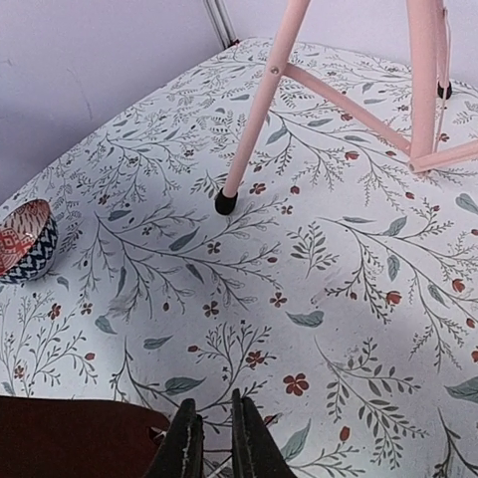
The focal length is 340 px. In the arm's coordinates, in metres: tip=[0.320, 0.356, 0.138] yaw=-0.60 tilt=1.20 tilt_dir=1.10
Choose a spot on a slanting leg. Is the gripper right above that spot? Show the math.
Slanting leg: at (282, 40)
Where the gripper would land: (282, 448)
Offset right in the picture ~ 0.061 m
Offset up in the picture ~ 0.193 m
Picture right, in the arm's axes = (cos(yaw), sin(yaw)) = (cos(-0.60), sin(-0.60)) = (0.825, -0.565)
Picture up, in the arm's axes = (-sin(yaw), cos(yaw)) = (0.565, 0.825)
Move = offset right * picture right + offset up * picture up = 0.061 * (0.825, -0.565) + 0.193 * (0.565, 0.825) = (0.159, 0.125) m
New position = tip + move = (0.320, 0.356) + (0.159, 0.125) = (0.479, 0.481) m
Length of the move = sqrt(0.159**2 + 0.125**2) = 0.202 m
Lined up (within 0.02 m)? 0.202 >= 0.02, so no
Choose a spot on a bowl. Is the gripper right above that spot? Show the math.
Bowl: at (21, 236)
Where the gripper would land: (282, 448)
Offset right in the picture ~ -0.298 m
Offset up in the picture ~ 0.252 m
Picture right, in the arm's axes = (cos(yaw), sin(yaw)) = (cos(-0.60), sin(-0.60)) = (0.825, -0.565)
Picture up, in the arm's axes = (-sin(yaw), cos(yaw)) = (0.565, 0.825)
Move = offset right * picture right + offset up * picture up = -0.298 * (0.825, -0.565) + 0.252 * (0.565, 0.825) = (-0.103, 0.376) m
New position = tip + move = (0.320, 0.356) + (-0.103, 0.376) = (0.217, 0.732) m
Length of the move = sqrt((-0.103)**2 + 0.376**2) = 0.390 m
Lined up (within 0.02 m)? 0.390 >= 0.02, so no
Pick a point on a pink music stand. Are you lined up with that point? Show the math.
Pink music stand: at (427, 14)
Where the gripper would land: (282, 448)
Offset right in the picture ~ 0.153 m
Offset up in the picture ~ 0.169 m
Picture right, in the arm's axes = (cos(yaw), sin(yaw)) = (cos(-0.60), sin(-0.60)) = (0.825, -0.565)
Picture up, in the arm's axes = (-sin(yaw), cos(yaw)) = (0.565, 0.825)
Move = offset right * picture right + offset up * picture up = 0.153 * (0.825, -0.565) + 0.169 * (0.565, 0.825) = (0.222, 0.053) m
New position = tip + move = (0.320, 0.356) + (0.222, 0.053) = (0.542, 0.409) m
Length of the move = sqrt(0.222**2 + 0.053**2) = 0.228 m
Lined up (within 0.02 m)? 0.228 >= 0.02, so no
